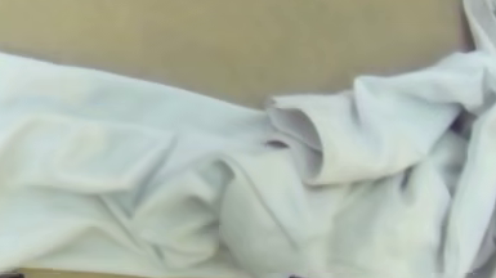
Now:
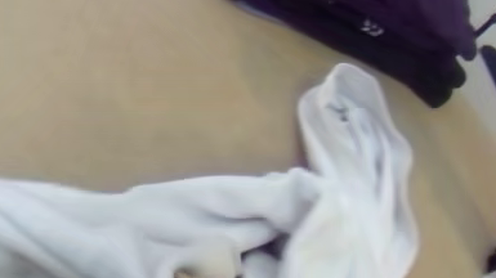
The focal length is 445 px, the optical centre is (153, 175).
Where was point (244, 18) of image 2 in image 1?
out of view
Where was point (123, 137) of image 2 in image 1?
[336, 5]
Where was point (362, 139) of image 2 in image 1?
out of view
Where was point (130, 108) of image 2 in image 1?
out of view
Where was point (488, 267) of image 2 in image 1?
out of view
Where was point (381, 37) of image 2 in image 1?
out of view
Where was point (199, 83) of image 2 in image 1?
out of view
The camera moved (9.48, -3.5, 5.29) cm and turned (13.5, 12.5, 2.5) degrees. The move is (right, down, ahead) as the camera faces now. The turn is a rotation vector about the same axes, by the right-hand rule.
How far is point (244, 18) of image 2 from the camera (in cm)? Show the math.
Match in image 1: out of view, so can't triangulate
Estimated depth ~ 45.5 cm
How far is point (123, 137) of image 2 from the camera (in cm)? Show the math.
Match in image 1: (336, 5)
Lens distortion: too large to triangulate
Estimated depth ~ 33.3 cm
